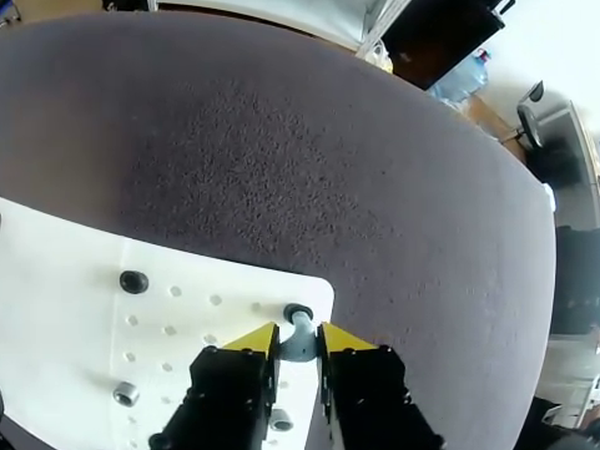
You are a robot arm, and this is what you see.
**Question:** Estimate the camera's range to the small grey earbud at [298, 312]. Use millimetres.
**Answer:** approx. 125 mm

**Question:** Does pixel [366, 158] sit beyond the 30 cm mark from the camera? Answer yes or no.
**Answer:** no

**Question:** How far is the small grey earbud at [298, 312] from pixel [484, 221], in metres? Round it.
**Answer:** approx. 0.19 m

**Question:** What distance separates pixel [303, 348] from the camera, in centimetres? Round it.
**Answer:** approx. 10 cm

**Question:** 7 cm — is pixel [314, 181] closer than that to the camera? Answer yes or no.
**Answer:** no

